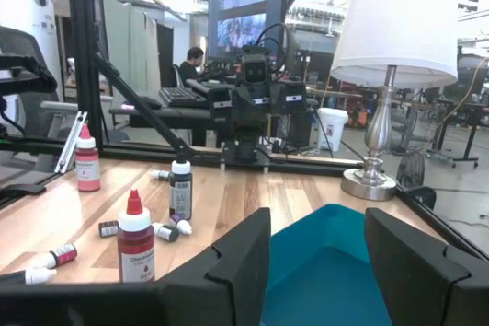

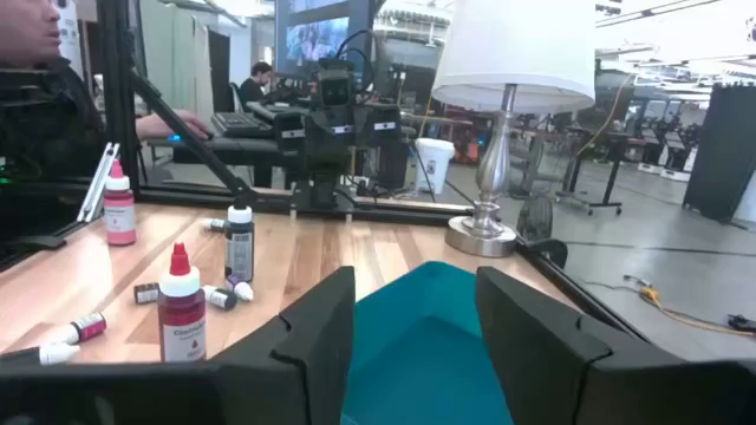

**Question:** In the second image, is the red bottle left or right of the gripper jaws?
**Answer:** left

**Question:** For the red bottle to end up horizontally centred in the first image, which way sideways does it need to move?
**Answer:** right

